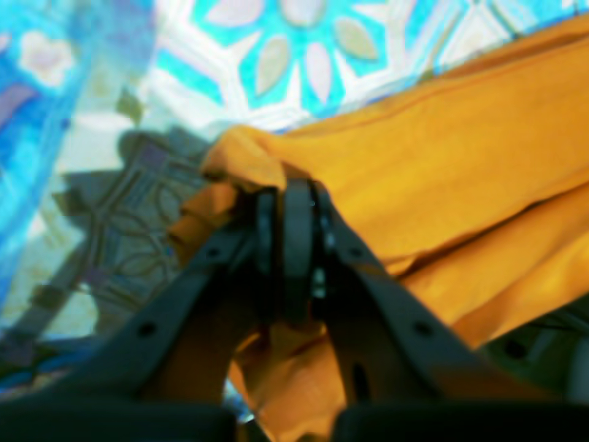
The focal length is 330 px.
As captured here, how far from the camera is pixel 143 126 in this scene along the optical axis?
103 millimetres

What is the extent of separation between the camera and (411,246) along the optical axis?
0.14 m

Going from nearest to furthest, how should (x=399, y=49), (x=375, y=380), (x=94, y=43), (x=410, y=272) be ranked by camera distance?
1. (x=375, y=380)
2. (x=94, y=43)
3. (x=399, y=49)
4. (x=410, y=272)

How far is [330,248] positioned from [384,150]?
0.160 ft

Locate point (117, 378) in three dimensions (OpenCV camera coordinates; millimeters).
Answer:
(-28, 25, 53)

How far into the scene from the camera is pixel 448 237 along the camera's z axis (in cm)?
14.0

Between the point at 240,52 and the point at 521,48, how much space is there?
0.339 ft

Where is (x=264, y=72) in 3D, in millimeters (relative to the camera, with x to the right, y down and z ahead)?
(-10, -48, 107)

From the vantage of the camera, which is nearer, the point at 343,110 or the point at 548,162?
the point at 343,110

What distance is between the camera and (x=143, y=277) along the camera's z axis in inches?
4.62

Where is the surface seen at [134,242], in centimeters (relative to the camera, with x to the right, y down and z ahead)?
(-5.5, 0.7, 11.3)

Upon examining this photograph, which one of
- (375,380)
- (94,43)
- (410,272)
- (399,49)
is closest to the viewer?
(375,380)

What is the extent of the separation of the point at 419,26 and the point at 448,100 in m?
0.03

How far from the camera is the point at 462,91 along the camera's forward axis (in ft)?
0.39

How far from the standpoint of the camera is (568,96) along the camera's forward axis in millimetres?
134

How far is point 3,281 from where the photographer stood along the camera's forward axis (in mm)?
107

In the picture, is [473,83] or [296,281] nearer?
[296,281]

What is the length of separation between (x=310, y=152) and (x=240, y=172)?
0.086ft

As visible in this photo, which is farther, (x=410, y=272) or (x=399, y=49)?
(x=410, y=272)

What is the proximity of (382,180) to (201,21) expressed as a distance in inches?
3.07

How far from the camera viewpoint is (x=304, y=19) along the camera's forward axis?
10.5 cm

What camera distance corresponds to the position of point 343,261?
8.3 cm

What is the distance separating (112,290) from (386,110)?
115mm
